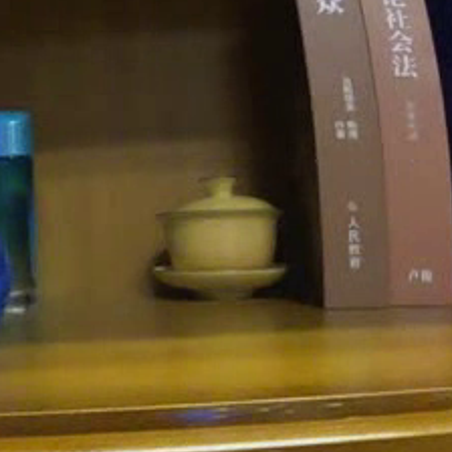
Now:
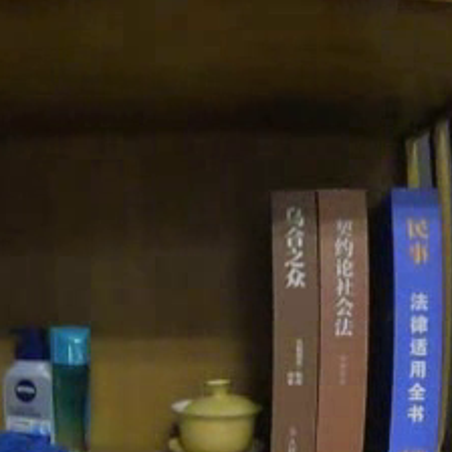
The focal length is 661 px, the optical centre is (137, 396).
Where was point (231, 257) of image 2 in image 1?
[222, 48]
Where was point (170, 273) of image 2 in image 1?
[135, 66]
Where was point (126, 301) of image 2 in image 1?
[77, 104]
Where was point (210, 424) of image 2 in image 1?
[214, 225]
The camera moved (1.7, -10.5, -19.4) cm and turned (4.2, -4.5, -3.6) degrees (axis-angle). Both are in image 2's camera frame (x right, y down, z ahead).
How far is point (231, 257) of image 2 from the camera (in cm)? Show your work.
In image 1: (222, 48)
Lens distortion: too large to triangulate
Depth ≈ 63.5 cm
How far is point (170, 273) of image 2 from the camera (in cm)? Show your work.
In image 1: (135, 66)
Lens distortion: too large to triangulate
Depth ≈ 64.3 cm
